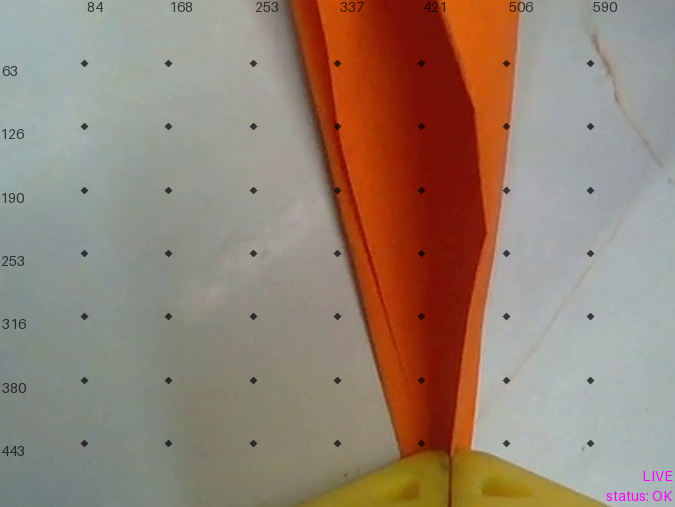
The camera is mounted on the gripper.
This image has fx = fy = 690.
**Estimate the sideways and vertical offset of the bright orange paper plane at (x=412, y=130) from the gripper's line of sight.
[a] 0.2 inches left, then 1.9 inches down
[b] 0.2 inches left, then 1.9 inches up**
b

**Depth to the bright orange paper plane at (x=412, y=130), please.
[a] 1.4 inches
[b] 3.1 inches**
b

